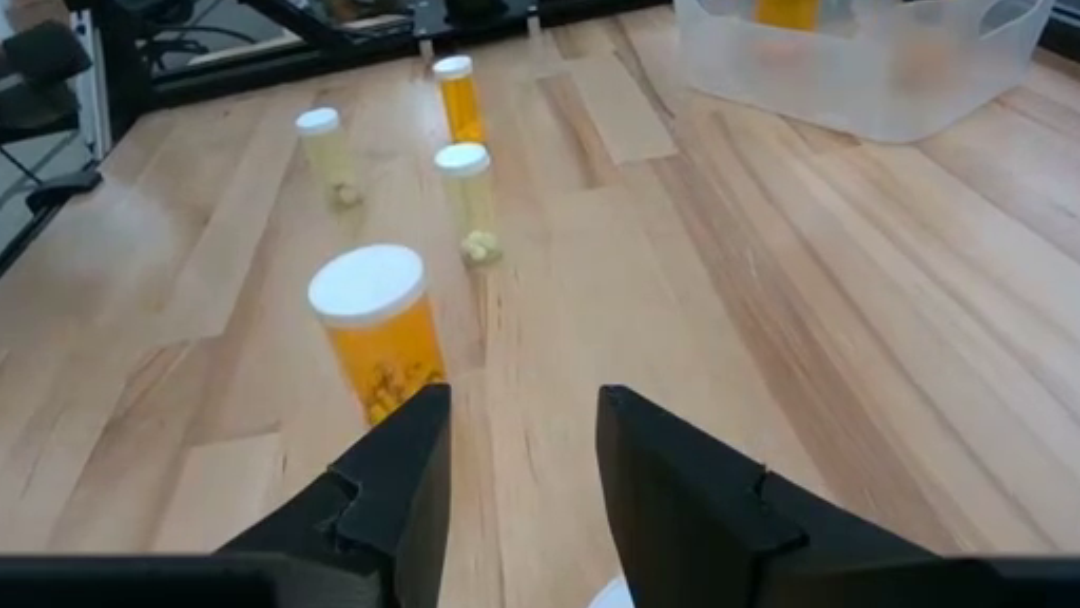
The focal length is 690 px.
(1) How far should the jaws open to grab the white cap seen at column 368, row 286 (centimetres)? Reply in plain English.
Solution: The white cap seen at column 368, row 286 has a width of 4.3 cm.
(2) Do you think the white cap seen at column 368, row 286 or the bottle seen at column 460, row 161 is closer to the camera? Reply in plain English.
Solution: The white cap seen at column 368, row 286 and the bottle seen at column 460, row 161 differ in depth, and the closer of them is the white cap.
